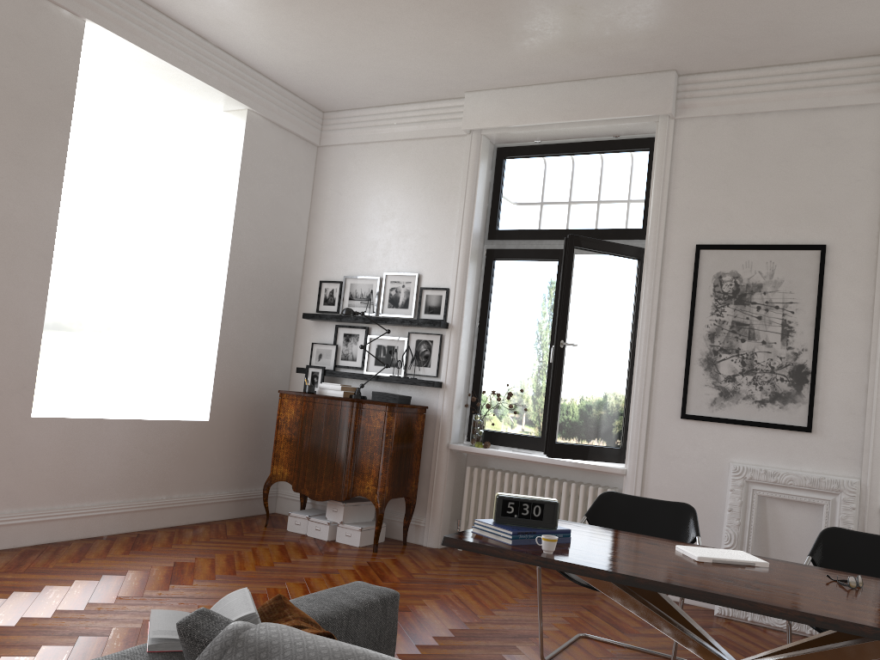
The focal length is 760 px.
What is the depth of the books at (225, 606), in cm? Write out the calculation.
Endpoints: (148, 634), (256, 608)
True span ≈ 29.0 cm
Span in the image = √((256 − 148)² + (634 − 608)²) = 111 px
Distance = focal length × true span / span in the image = 760 × 29.0 / 111 = 198.6 cm
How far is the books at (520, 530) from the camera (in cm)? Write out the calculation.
Endpoints: (473, 524), (568, 536)
True span ≈ 41.7 cm
Span in the image = √((568 − 473)² + (536 − 524)²) = 96 px
Distance = focal length × true span / span in the image = 760 × 41.7 / 96 = 330.1 cm
